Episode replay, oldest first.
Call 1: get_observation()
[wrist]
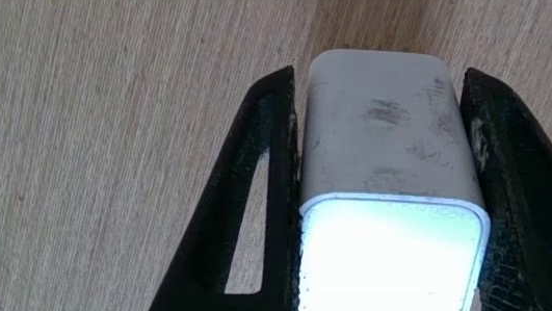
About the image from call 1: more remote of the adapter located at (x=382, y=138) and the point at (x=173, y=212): the point at (x=173, y=212)
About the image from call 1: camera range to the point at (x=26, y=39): 15.4 cm
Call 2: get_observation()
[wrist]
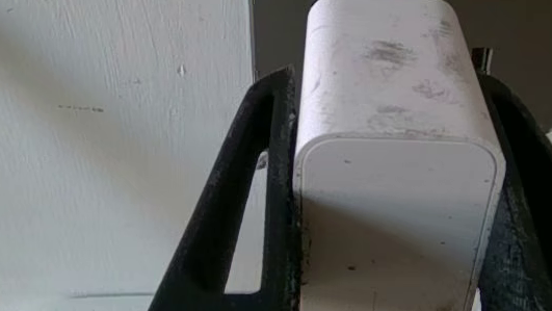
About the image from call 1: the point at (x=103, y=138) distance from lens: 16.2 cm
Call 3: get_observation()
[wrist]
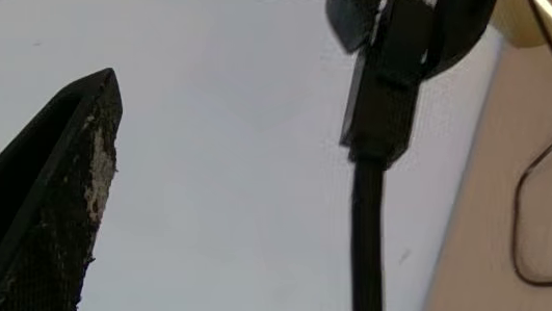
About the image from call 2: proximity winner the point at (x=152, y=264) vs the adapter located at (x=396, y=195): the adapter located at (x=396, y=195)
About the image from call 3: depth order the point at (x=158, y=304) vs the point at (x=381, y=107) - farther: the point at (x=158, y=304)
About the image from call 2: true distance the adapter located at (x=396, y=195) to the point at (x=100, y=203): 14.3 cm
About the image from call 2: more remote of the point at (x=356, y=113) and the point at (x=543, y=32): the point at (x=543, y=32)
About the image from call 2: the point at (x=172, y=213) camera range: 22.2 cm
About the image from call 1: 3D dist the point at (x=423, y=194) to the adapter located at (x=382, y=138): 1.3 cm
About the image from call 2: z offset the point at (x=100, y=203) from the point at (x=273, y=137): 10.9 cm
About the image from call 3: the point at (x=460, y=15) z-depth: 13.9 cm
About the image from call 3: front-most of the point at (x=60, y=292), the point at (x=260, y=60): the point at (x=60, y=292)
